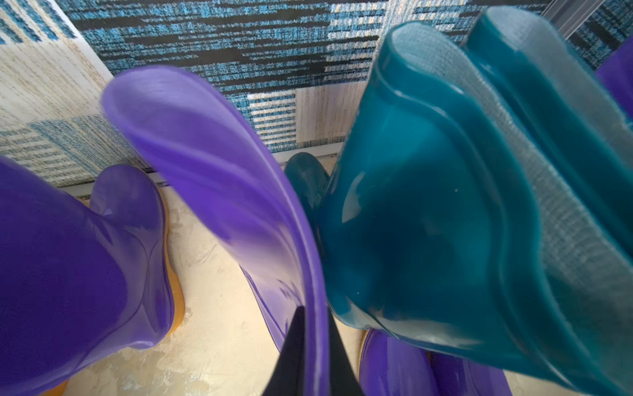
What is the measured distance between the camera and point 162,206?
1.068ft

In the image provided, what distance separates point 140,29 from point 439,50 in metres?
0.280

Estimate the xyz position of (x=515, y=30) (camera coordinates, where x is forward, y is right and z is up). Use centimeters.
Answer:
(11.2, 10.3, 7.8)

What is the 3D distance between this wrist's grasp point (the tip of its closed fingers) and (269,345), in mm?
236

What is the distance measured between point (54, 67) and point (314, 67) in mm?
289

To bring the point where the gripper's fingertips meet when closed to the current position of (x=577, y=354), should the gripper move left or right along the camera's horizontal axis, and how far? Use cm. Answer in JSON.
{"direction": "right", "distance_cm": 8.1}

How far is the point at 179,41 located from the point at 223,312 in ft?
1.006

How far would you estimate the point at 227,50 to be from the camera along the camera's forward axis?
0.858 feet

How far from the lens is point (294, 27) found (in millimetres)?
258

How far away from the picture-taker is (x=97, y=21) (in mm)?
213

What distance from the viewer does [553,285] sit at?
0.077 metres

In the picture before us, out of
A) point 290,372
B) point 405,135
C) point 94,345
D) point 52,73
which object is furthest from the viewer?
point 52,73

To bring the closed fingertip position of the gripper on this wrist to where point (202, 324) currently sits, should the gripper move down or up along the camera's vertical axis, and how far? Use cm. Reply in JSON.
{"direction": "down", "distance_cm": 10.5}

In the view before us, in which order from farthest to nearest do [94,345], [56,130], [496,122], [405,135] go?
[56,130], [94,345], [405,135], [496,122]

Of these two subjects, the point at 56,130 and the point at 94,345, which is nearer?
the point at 94,345

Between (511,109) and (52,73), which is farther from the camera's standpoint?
(52,73)

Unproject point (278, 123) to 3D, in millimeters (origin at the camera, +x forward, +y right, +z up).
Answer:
(374, -58, 114)

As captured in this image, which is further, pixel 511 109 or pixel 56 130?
pixel 56 130

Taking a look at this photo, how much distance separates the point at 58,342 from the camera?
0.136 metres

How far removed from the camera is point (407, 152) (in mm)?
126

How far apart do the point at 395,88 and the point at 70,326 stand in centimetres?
23.9

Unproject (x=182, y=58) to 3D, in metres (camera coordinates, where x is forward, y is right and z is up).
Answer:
(0.257, -0.151, 0.148)

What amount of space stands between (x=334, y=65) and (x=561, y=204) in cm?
29.2

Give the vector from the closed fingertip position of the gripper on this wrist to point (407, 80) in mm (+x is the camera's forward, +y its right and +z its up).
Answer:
(13, 45, 103)

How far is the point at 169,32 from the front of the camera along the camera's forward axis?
0.234 meters

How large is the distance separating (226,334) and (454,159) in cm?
31.3

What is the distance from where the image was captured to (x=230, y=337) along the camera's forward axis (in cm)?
28.6
